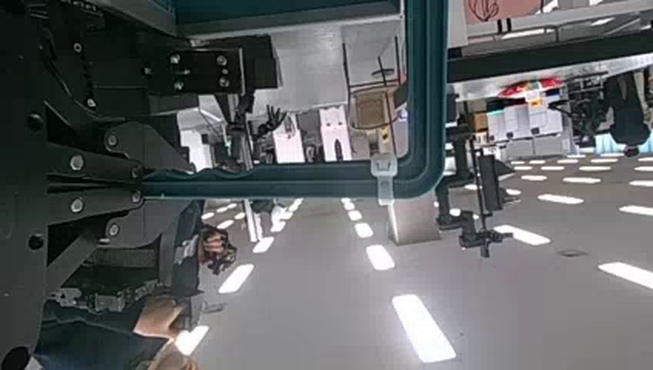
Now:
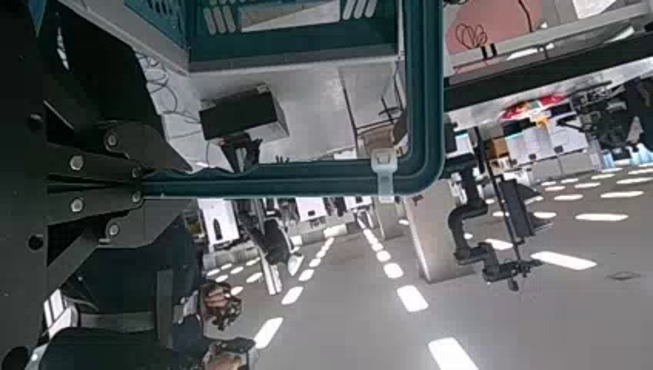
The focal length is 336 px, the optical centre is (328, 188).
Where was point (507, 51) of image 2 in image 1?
[521, 28]
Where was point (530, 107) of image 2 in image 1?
[530, 87]
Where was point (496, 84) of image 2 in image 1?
[506, 60]
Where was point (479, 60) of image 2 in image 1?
[493, 34]
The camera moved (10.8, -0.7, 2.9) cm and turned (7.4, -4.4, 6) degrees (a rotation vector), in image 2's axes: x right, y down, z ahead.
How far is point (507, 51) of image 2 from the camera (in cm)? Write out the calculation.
In image 1: (521, 28)
Lens distortion: small
With the camera's turn undone = (521, 28) rotated by (-7.4, 4.4, -6) degrees = (529, 53)
Parallax in x = 529 - 507 = 22 px
Pixels from centre = 529 - 328 = 201 px
Depth = (focal length × move right - pixels from centre × move ahead) / parallax = (336 × 10.8 - 201 × 2.9) / 22 = (3628.8 - 582.9) / 22 = 3045.9 / 22 = 138.5 cm
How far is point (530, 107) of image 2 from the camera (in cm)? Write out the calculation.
In image 1: (530, 87)
Lens distortion: small
With the camera's turn undone = (530, 87) rotated by (-7.4, 4.4, -6) degrees = (549, 107)
Parallax in x = 549 - 530 = 19 px
Pixels from centre = 549 - 328 = 221 px
Depth = (focal length × move right - pixels from centre × move ahead) / parallax = (336 × 10.8 - 221 × 2.9) / 19 = (3628.8 - 640.9) / 19 = 2987.9 / 19 = 157.3 cm
